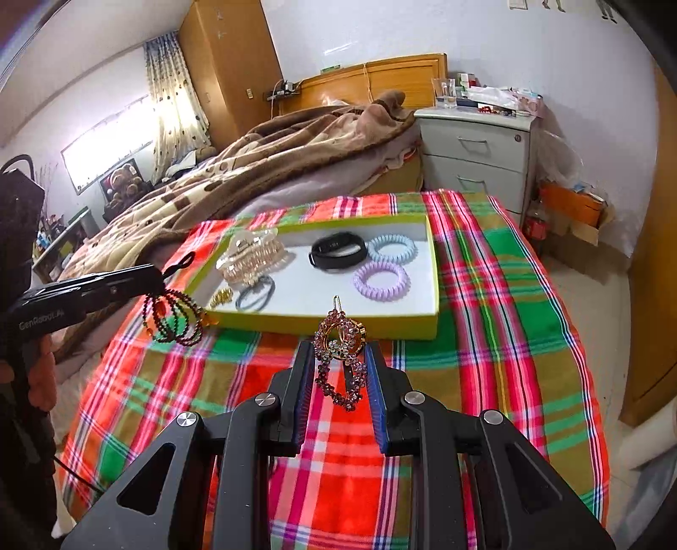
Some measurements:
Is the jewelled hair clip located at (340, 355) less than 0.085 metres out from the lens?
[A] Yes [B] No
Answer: B
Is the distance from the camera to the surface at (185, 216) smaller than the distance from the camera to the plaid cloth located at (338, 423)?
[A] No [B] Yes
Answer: A
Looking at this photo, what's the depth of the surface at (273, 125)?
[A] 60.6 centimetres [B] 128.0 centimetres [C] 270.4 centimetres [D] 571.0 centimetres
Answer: B
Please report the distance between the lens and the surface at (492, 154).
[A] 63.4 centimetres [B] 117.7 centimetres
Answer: A
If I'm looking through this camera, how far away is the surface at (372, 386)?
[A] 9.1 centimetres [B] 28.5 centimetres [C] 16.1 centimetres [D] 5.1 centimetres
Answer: A
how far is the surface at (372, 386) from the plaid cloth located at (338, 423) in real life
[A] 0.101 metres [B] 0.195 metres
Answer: A
